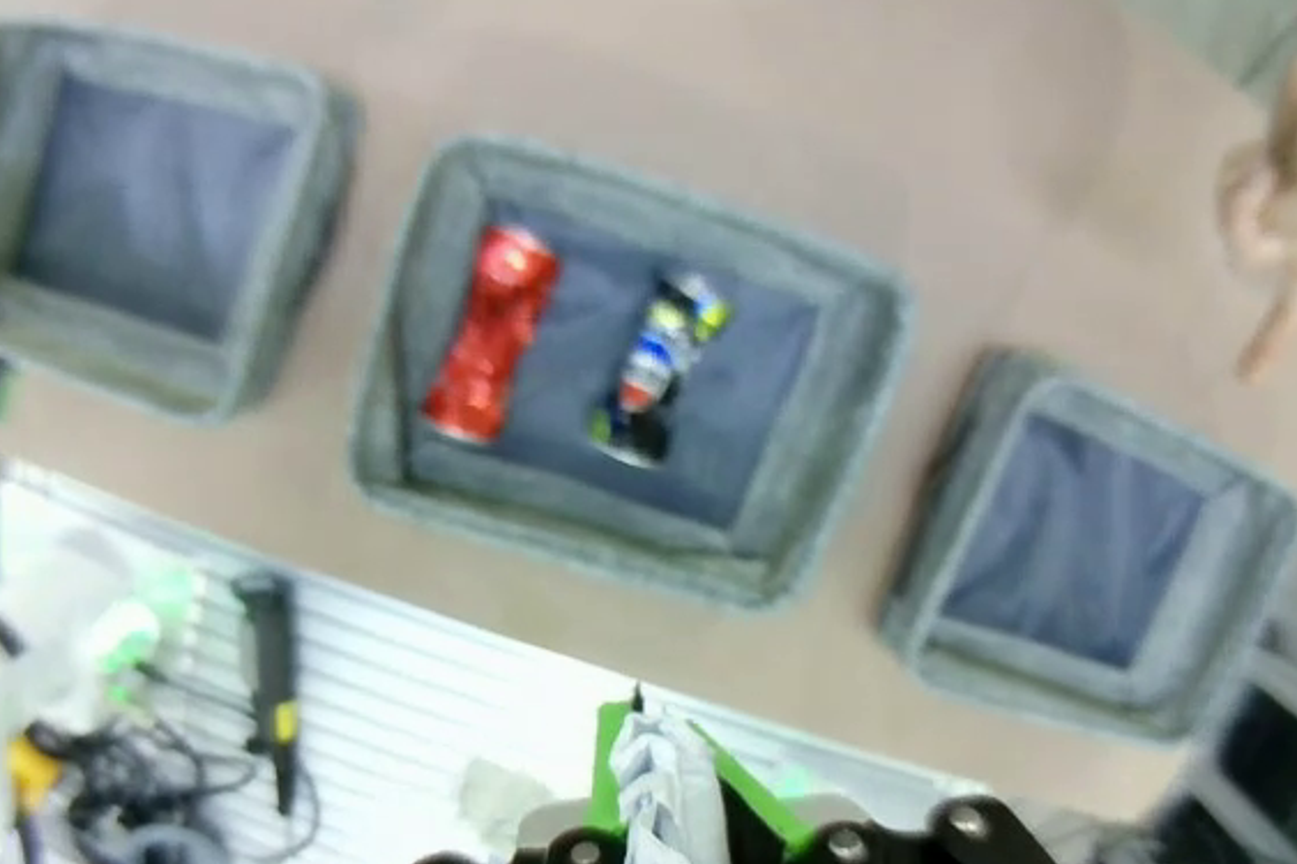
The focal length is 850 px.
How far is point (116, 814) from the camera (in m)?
0.80
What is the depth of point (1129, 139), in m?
0.47
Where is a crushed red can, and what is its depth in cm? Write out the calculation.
Pixel: (514, 277)
Edge pixels: (456, 436), (528, 231)
Span in pixels = √((528 - 456)² + (436 - 231)²) = 217 px
Physical span ≈ 12.5 cm
Depth = focal length · physical span / span in pixels = 850 · 12.5 / 217 = 49.0 cm
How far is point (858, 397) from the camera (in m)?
0.49
